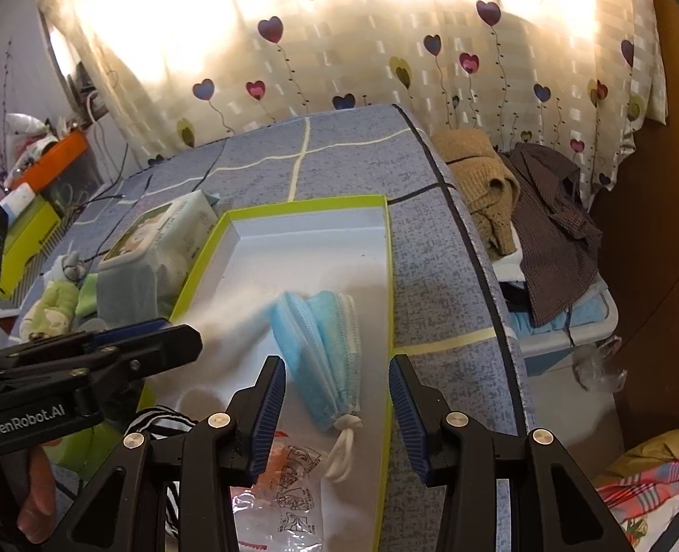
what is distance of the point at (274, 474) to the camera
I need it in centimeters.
12.0 centimeters
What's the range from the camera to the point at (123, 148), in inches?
24.5 inches
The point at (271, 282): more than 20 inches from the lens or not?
No
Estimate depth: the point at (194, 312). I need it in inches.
8.0 inches
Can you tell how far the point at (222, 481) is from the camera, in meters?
0.053 meters
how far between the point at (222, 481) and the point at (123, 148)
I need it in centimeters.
91.5 centimeters
